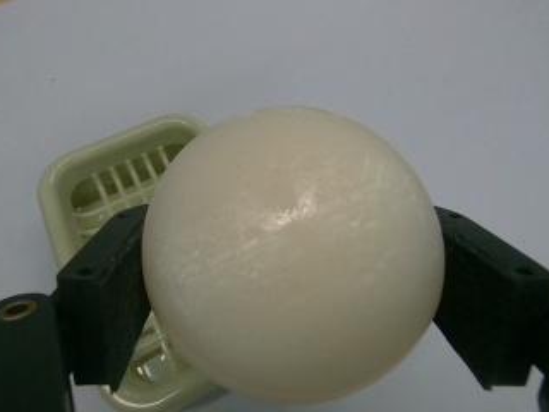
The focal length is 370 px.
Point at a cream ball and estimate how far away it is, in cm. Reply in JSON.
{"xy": [292, 241], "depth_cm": 6.4}
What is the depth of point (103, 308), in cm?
6.6
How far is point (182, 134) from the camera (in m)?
0.190
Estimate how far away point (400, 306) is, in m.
0.064
